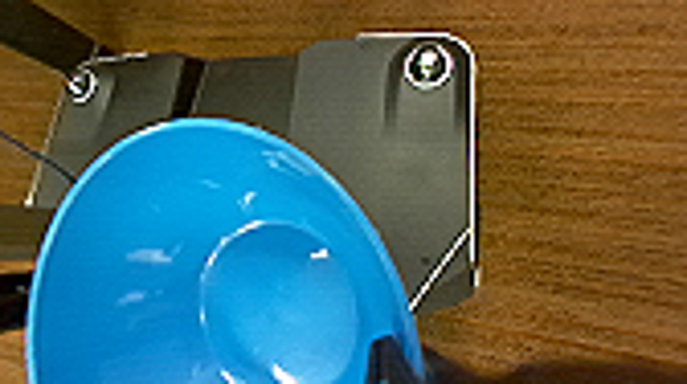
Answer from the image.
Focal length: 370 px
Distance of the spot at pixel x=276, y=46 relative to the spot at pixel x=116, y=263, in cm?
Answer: 73.8
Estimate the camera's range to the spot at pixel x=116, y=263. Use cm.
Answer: 17.1
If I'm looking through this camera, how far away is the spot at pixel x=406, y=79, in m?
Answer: 0.460
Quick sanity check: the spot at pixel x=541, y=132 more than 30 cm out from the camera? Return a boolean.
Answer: True
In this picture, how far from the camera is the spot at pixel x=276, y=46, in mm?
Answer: 817
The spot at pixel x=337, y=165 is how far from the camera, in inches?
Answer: 18.1
